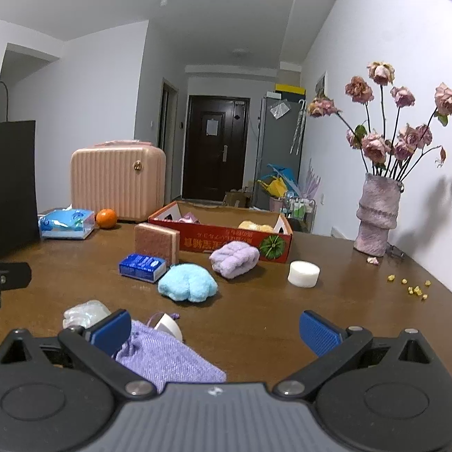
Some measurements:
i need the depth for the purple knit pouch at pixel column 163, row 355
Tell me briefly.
That's 23.5 cm.

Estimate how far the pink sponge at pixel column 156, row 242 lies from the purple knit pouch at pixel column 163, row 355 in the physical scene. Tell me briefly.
My estimate is 29.7 cm.

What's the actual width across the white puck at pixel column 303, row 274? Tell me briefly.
It measures about 5.9 cm.

